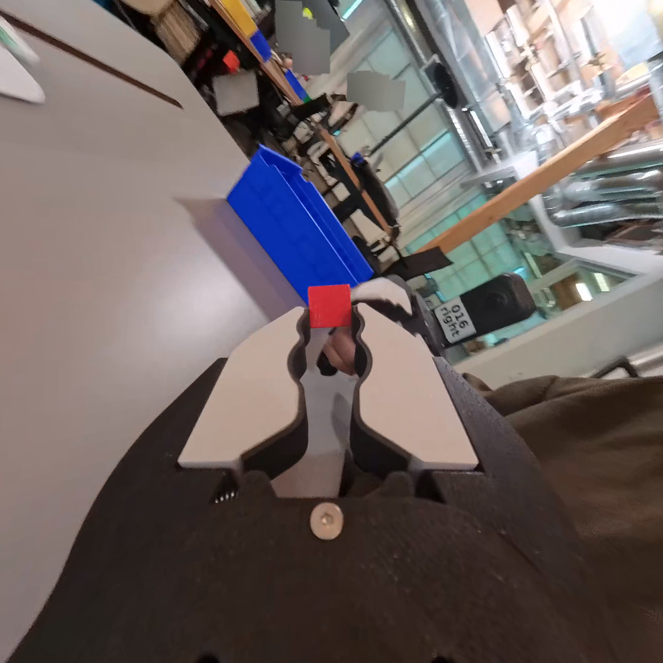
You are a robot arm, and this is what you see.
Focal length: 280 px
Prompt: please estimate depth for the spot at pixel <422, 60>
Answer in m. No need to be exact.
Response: 4.9 m

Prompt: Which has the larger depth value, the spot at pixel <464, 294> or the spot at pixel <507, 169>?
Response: The spot at pixel <507, 169>

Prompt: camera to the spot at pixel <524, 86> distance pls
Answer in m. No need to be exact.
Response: 3.7 m

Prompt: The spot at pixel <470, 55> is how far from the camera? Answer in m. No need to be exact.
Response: 4.0 m

